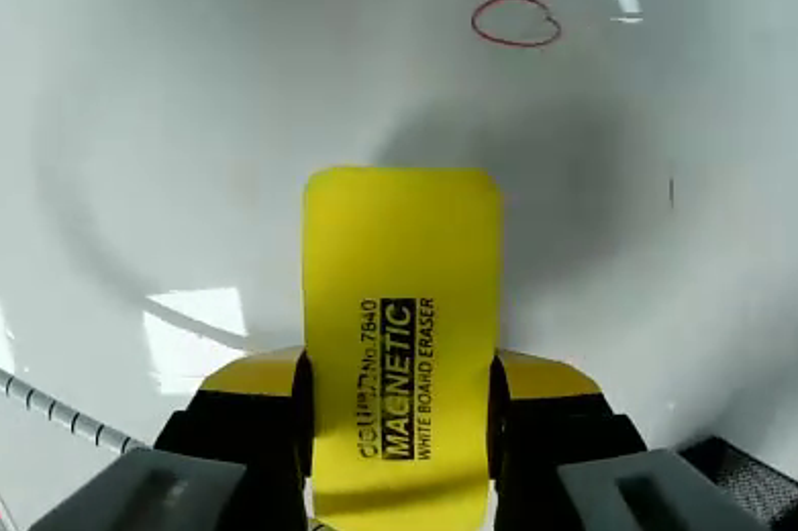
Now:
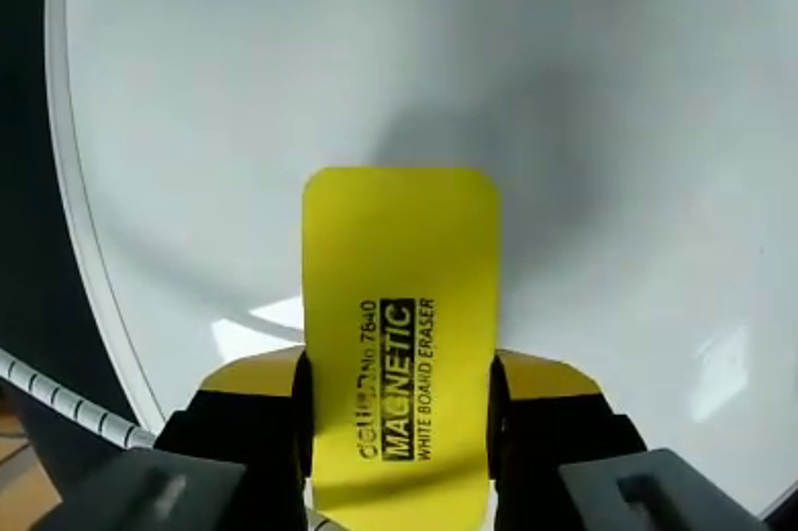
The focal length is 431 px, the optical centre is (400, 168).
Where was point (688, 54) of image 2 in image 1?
[400, 135]
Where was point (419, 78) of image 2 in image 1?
[93, 123]
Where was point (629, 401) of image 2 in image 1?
hidden
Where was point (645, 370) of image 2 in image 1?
hidden
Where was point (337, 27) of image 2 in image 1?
[59, 68]
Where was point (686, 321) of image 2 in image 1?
hidden
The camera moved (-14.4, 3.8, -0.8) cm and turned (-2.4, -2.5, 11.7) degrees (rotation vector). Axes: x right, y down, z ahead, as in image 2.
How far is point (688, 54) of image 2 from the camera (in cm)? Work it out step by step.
Same point in image 1: (400, 135)
Lens distortion: too large to triangulate
Depth ≈ 17.9 cm
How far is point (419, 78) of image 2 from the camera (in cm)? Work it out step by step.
Same point in image 1: (93, 123)
Lens distortion: too large to triangulate
Depth ≈ 17.4 cm
